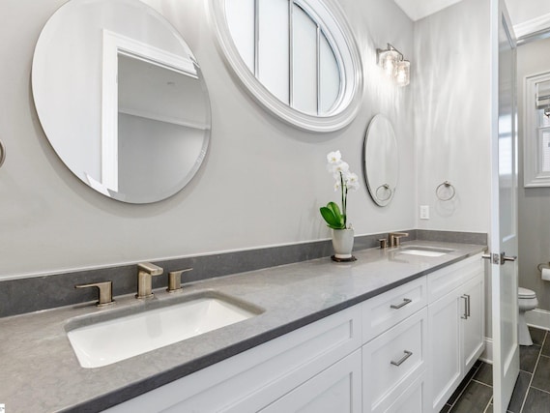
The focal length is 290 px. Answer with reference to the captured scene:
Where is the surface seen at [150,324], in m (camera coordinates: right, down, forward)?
(-0.38, 0.36, 0.90)

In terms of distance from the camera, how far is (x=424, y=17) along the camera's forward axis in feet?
8.27

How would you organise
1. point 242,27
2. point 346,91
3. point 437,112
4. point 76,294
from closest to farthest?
point 76,294, point 242,27, point 346,91, point 437,112

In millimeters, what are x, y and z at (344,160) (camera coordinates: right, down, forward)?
(464, -309, 1901)

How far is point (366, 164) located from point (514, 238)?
1078mm

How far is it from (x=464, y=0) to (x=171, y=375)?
3.16 meters

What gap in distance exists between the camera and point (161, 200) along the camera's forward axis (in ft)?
3.53

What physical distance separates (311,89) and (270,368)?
1.69 m

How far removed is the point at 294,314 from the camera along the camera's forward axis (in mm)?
787

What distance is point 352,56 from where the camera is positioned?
1.97m

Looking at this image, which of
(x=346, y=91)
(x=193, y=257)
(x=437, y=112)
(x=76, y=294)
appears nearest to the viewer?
(x=76, y=294)

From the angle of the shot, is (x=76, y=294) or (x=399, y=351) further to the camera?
(x=399, y=351)

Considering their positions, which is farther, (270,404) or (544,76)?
(544,76)

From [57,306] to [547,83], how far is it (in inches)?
158

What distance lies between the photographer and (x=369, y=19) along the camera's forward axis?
2.12 m

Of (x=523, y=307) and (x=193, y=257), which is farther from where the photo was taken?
(x=523, y=307)

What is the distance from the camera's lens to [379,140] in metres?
2.16

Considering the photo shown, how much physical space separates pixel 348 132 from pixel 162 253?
4.61 feet

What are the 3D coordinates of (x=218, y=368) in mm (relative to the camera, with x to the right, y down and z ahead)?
(-117, 341, 617)

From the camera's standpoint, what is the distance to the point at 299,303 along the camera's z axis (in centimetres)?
88

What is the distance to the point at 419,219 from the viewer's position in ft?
8.31

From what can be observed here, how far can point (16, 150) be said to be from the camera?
827 millimetres

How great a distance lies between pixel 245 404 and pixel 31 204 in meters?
0.79
